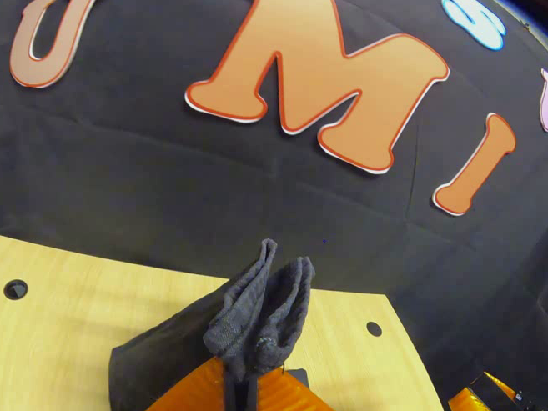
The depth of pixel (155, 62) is 309mm.
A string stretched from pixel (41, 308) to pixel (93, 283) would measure 132mm.
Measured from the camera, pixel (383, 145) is 444mm away.
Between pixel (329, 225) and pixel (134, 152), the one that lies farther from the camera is pixel (329, 225).
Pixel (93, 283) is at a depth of 432mm.
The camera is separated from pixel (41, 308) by 321mm.
